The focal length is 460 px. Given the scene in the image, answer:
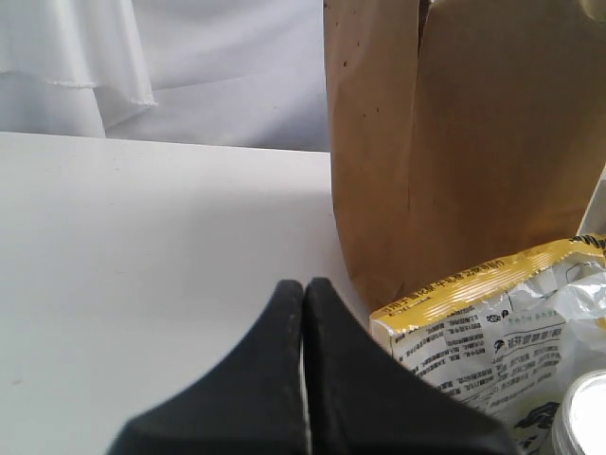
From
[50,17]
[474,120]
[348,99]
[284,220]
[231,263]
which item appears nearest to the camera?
[474,120]

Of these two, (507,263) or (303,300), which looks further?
(507,263)

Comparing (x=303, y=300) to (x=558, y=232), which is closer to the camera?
(x=303, y=300)

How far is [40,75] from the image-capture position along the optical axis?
72.2 cm

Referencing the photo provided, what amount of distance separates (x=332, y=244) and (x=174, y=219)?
17.9 cm

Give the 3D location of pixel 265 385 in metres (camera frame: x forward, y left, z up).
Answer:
(0.069, 0.005, -0.026)

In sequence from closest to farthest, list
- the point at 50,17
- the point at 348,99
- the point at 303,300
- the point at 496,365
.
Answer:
the point at 303,300, the point at 496,365, the point at 348,99, the point at 50,17

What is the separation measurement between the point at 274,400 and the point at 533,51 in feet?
0.89

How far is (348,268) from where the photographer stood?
0.43 metres

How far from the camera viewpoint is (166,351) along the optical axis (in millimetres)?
361

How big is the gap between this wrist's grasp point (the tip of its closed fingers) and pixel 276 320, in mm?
29

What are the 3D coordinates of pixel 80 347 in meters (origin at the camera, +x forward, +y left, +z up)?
(0.361, 0.170, -0.108)

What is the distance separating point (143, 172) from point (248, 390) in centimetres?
59.1

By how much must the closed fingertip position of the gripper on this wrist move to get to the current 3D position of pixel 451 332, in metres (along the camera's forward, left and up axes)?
(0.123, -0.076, -0.033)

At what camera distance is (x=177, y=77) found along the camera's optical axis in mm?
794

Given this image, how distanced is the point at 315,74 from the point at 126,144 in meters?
0.33

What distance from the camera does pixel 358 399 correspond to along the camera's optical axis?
6.3 centimetres

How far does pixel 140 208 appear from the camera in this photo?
54.1 cm

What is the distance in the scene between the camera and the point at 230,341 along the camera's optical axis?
371mm

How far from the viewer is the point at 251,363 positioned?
7.7 centimetres

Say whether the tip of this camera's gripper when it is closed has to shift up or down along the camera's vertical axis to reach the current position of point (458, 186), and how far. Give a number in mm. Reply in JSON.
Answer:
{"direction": "up", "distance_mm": 45}

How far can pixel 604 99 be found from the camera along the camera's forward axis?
27.5cm

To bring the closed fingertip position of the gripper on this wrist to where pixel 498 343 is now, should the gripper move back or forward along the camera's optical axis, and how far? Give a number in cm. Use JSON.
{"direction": "forward", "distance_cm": 13.9}

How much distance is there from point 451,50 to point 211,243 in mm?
304

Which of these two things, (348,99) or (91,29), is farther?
(91,29)

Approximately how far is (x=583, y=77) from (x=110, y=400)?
362mm

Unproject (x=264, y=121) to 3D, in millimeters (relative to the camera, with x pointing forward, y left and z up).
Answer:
(828, 65, 150)
